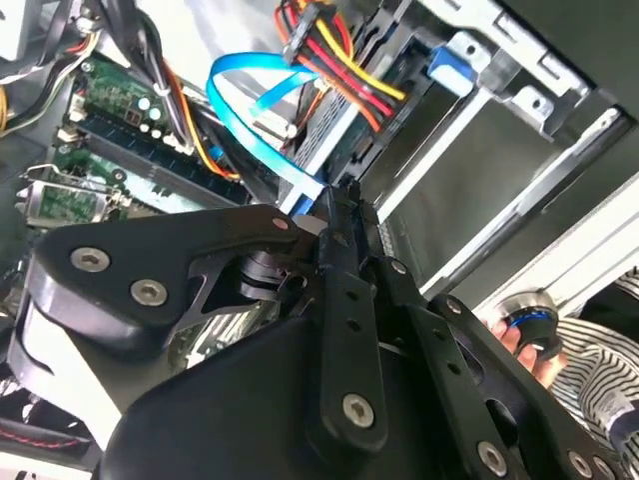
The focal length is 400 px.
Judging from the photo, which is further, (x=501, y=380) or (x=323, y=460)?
(x=501, y=380)

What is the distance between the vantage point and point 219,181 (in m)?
0.313

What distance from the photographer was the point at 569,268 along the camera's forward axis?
417 millimetres

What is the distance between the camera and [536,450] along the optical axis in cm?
8.3

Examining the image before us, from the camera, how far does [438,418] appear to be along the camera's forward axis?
0.073 meters

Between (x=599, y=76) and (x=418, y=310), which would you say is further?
(x=599, y=76)

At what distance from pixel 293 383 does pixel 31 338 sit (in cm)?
4.8

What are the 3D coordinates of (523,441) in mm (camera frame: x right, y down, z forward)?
(46, 46, 88)

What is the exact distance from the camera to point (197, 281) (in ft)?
0.300

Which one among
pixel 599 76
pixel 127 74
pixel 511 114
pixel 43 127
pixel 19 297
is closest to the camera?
pixel 599 76

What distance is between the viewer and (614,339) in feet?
2.186

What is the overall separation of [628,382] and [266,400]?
0.775 m

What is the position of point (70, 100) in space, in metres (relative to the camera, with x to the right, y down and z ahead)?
(-0.180, -0.100, 0.285)

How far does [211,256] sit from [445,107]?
11.9 cm

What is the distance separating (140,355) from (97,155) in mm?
294

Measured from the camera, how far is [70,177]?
0.308 m

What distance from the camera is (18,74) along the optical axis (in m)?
0.203

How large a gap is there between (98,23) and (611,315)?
32.54 inches

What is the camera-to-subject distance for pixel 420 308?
10.2 centimetres

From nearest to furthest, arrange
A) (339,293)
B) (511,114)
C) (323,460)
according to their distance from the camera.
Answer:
1. (323,460)
2. (339,293)
3. (511,114)

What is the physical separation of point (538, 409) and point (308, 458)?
0.194 ft

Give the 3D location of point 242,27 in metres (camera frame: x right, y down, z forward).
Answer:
(-0.053, -0.149, 0.278)

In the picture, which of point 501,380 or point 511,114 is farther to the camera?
point 511,114
